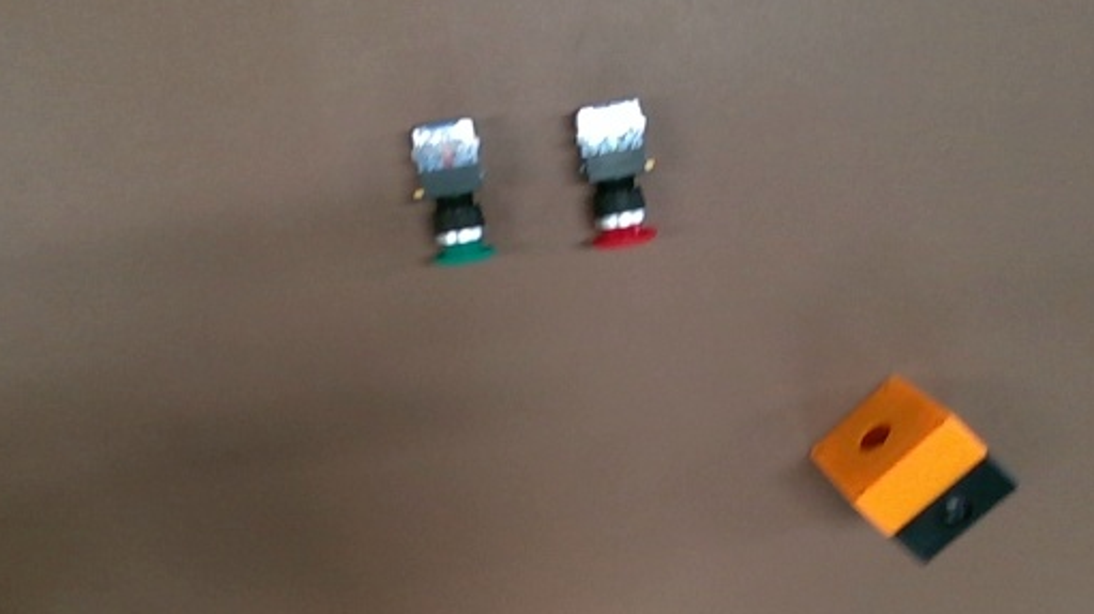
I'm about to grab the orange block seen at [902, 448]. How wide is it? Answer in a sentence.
It's about 2.9 inches across.
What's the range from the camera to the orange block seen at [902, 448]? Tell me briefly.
Depth: 18.5 inches.
